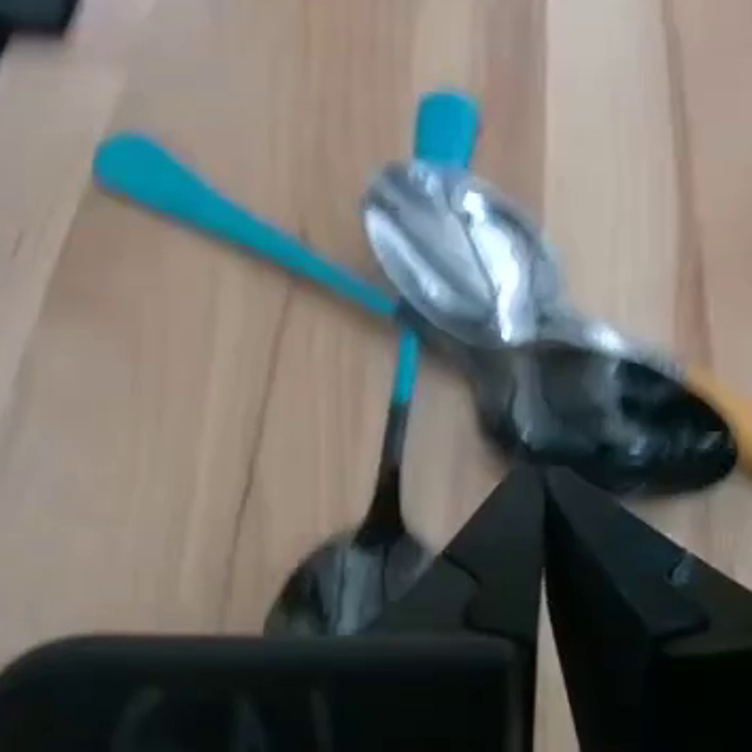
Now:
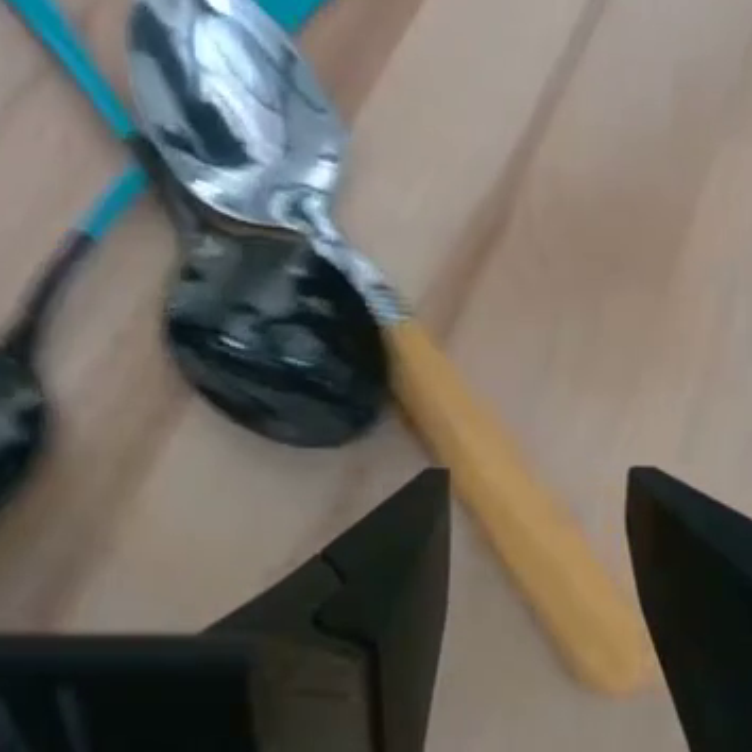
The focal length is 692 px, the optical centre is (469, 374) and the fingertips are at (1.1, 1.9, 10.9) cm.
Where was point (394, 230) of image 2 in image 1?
[620, 302]
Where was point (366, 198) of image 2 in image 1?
[584, 286]
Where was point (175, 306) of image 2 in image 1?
[524, 439]
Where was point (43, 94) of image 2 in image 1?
[299, 308]
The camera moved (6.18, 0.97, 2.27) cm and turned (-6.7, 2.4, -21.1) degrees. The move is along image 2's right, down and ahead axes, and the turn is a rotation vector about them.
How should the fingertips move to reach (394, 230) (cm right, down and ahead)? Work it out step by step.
Match in image 1: (620, 302)
Lens distortion: small
Without the rotation = (620, 302) rotated by (6.7, -2.4, 21.1) degrees = (623, 276)
Shift in x = 623 - 394 = 229 px
Pixels from centre = 623 - 469 = 154 px
Depth = (focal length * move right - pixels from centre * move ahead) / shift = (692 * 6.18 - 154 * 2.27) / 229 = (4276.56 - 349.58) / 229 = 3926.98 / 229 = 17.1 cm
Right of the camera = (x - centre x) * depth / focal length = (394 - 469) * 17.1 / 692 = -1.9 cm
Down from the camera = (y - centre y) * depth / focal length = (230 - 374) * 17.1 / 692 = -3.6 cm
From the fingertips = (right, down, depth) - fingertips = (-1.9, -3.6, 17.1) - (1.1, 1.9, 10.9) = (-3.0, -5.5, 6.2) cm
Between the fingers? no
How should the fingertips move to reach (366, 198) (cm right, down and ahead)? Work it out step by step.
Match in image 1: (584, 286)
Lens distortion: small
Without the rotation = (584, 286) rotated by (6.7, -2.4, 21.1) degrees = (596, 248)
Shift in x = 596 - 366 = 230 px
Pixels from centre = 596 - 469 = 127 px
Depth = (focal length * move right - pixels from centre * move ahead) / shift = (692 * 6.18 - 127 * 2.27) / 230 = (4276.56 - 288.29) / 230 = 3988.27 / 230 = 17.3 cm
Right of the camera = (x - centre x) * depth / focal length = (366 - 469) * 17.3 / 692 = -2.6 cm
Down from the camera = (y - centre y) * depth / focal length = (198 - 374) * 17.3 / 692 = -4.4 cm
From the fingertips = (right, down, depth) - fingertips = (-2.6, -4.4, 17.3) - (1.1, 1.9, 10.9) = (-3.7, -6.3, 6.4) cm
Between the fingers? no
